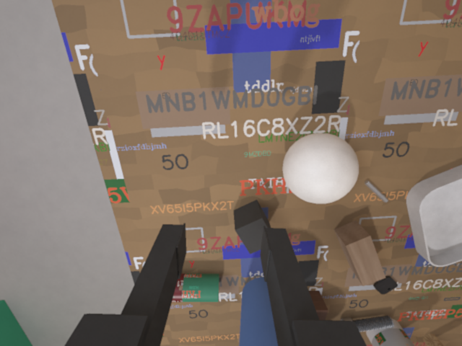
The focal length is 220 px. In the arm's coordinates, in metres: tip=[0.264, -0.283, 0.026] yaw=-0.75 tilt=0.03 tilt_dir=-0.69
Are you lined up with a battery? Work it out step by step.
Battery: pixel (197, 288)
Where the gripper would land: (223, 169)
Offset right in the picture ~ -0.028 m
Offset up in the picture ~ -0.148 m
Picture right, in the arm's axes = (cos(yaw), sin(yaw)) = (cos(-0.75), sin(-0.75)) = (0.732, -0.682)
Picture up, in the arm's axes = (-sin(yaw), cos(yaw)) = (0.682, 0.732)
Move = offset right * picture right + offset up * picture up = -0.028 * (0.732, -0.682) + (-0.148) * (0.682, 0.732) = (-0.121, -0.089) m
Target = tip + move = (0.264, -0.283) + (-0.121, -0.089) = (0.143, -0.372) m
Length of the move = sqrt((-0.121)**2 + (-0.089)**2) = 0.150 m
Lined up (within 0.02 m)? 0.150 >= 0.02, so no
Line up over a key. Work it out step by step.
Key: pixel (385, 285)
Where the gripper would land: (223, 169)
Offset right in the picture ~ 0.235 m
Offset up in the picture ~ -0.169 m
Picture right, in the arm's axes = (cos(yaw), sin(yaw)) = (cos(-0.75), sin(-0.75)) = (0.732, -0.682)
Picture up, in the arm's axes = (-sin(yaw), cos(yaw)) = (0.682, 0.732)
Move = offset right * picture right + offset up * picture up = 0.235 * (0.732, -0.682) + (-0.169) * (0.682, 0.732) = (0.057, -0.284) m
Target = tip + move = (0.264, -0.283) + (0.057, -0.284) = (0.321, -0.567) m
Length of the move = sqrt(0.057**2 + (-0.284)**2) = 0.290 m
Lined up before moving (within 0.02 m)? 0.290 >= 0.02, so no
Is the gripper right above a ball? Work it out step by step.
Ball: pixel (320, 168)
Where the gripper would land: (223, 169)
Offset right in the picture ~ 0.078 m
Offset up in the picture ~ 0.028 m
Picture right, in the arm's axes = (cos(yaw), sin(yaw)) = (cos(-0.75), sin(-0.75)) = (0.732, -0.682)
Picture up, in the arm's axes = (-sin(yaw), cos(yaw)) = (0.682, 0.732)
Move = offset right * picture right + offset up * picture up = 0.078 * (0.732, -0.682) + 0.028 * (0.682, 0.732) = (0.076, -0.033) m
Target = tip + move = (0.264, -0.283) + (0.076, -0.033) = (0.340, -0.316) m
Length of the move = sqrt(0.076**2 + (-0.033)**2) = 0.083 m
Lined up (within 0.02 m)? 0.083 >= 0.02, so no
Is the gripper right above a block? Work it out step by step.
Block: pixel (250, 225)
Where the gripper would land: (223, 169)
Offset right in the picture ~ 0.029 m
Offset up in the picture ~ -0.046 m
Picture right, in the arm's axes = (cos(yaw), sin(yaw)) = (cos(-0.75), sin(-0.75)) = (0.732, -0.682)
Picture up, in the arm's axes = (-sin(yaw), cos(yaw)) = (0.682, 0.732)
Move = offset right * picture right + offset up * picture up = 0.029 * (0.732, -0.682) + (-0.046) * (0.682, 0.732) = (-0.010, -0.053) m
Target = tip + move = (0.264, -0.283) + (-0.010, -0.053) = (0.254, -0.336) m
Length of the move = sqrt((-0.010)**2 + (-0.053)**2) = 0.054 m
Lined up (within 0.02 m)? 0.054 >= 0.02, so no
